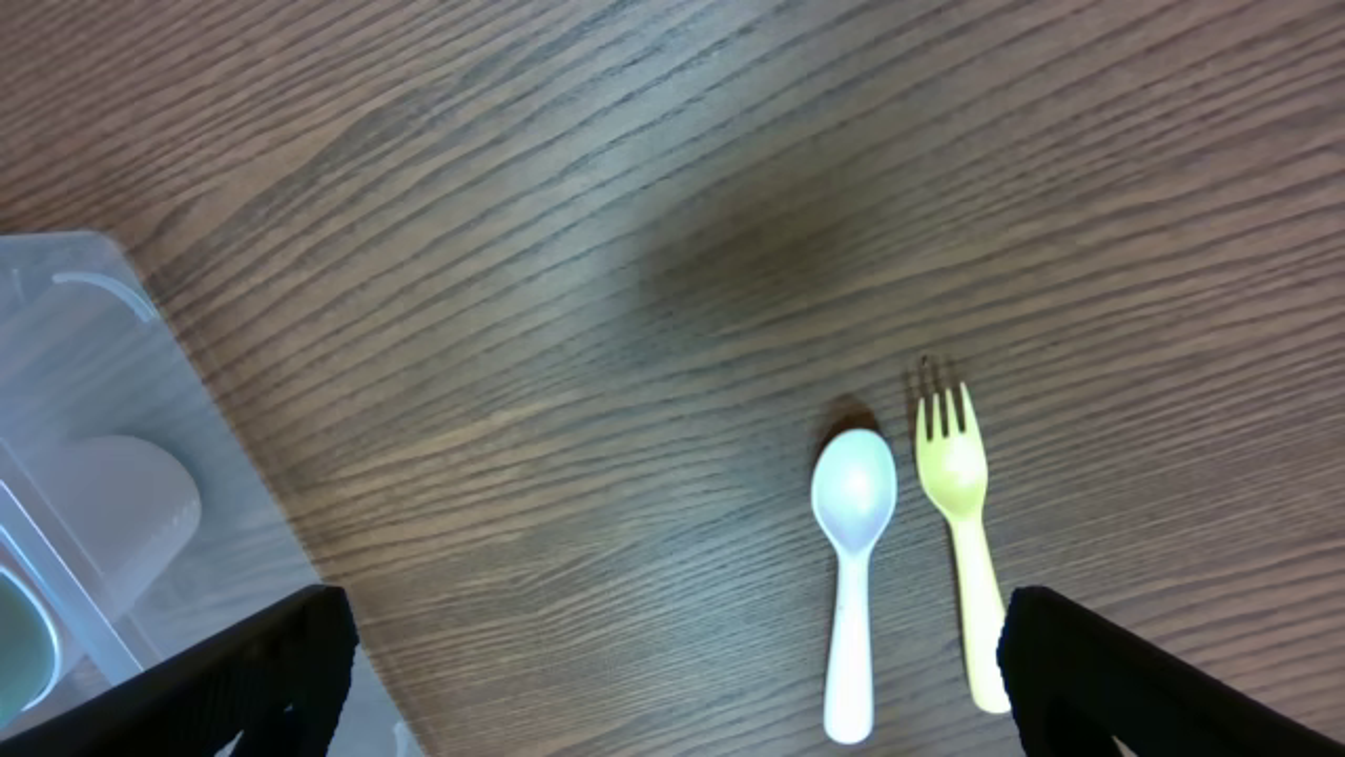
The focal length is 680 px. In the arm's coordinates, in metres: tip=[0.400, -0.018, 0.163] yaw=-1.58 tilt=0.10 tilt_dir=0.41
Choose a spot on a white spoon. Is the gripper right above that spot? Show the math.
White spoon: at (856, 465)
Where the gripper would land: (687, 318)
Gap right in the picture ≈ 0.065 m
Gap up in the picture ≈ -0.053 m
Picture right, in the arm's axes = (cos(yaw), sin(yaw)) = (cos(-1.58), sin(-1.58)) = (-0.009, -1.000)
Picture up, in the arm's axes = (-sin(yaw), cos(yaw)) = (1.000, -0.009)
Move = gap right × picture right + gap up × picture up = 0.065 × (-0.009, -1.000) + (-0.053) × (1.000, -0.009) = (-0.054, -0.065) m
Goal = tip + move = (0.400, -0.018) + (-0.054, -0.065) = (0.346, -0.083) m
Length of the move = √((-0.054)² + (-0.065)²) = 0.085 m
Lined up (within 0.02 m)? 0.085 ≥ 0.02, so no
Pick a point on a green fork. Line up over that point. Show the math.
Green fork: at (950, 453)
Where the gripper would land: (687, 318)
Gap right in the picture ≈ 0.100 m
Gap up in the picture ≈ -0.048 m
Picture right, in the arm's axes = (cos(yaw), sin(yaw)) = (cos(-1.58), sin(-1.58)) = (-0.009, -1.000)
Picture up, in the arm's axes = (-sin(yaw), cos(yaw)) = (1.000, -0.009)
Move = gap right × picture right + gap up × picture up = 0.100 × (-0.009, -1.000) + (-0.048) × (1.000, -0.009) = (-0.049, -0.100) m
Goal = tip + move = (0.400, -0.018) + (-0.049, -0.100) = (0.351, -0.118) m
Length of the move = √((-0.049)² + (-0.100)²) = 0.111 m
Lined up before the move (within 0.02 m)? 0.111 ≥ 0.02, so no
